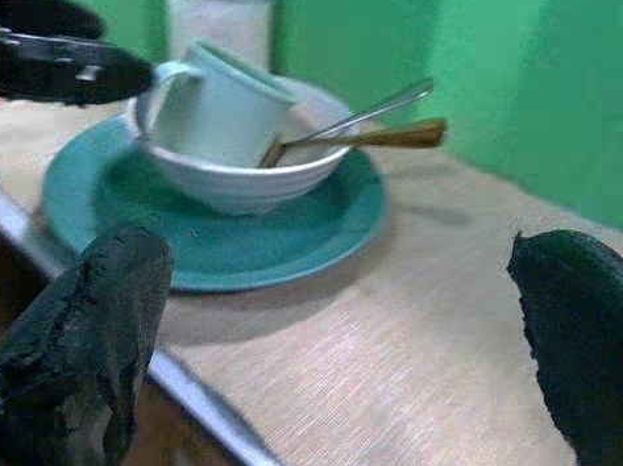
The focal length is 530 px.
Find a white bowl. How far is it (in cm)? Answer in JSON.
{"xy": [229, 190], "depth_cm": 30.2}
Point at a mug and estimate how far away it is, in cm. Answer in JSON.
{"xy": [223, 109], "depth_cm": 31.9}
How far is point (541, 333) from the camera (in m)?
0.09
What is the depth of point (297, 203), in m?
0.37
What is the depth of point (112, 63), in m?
0.25
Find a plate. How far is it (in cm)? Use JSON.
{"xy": [103, 183], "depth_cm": 36.4}
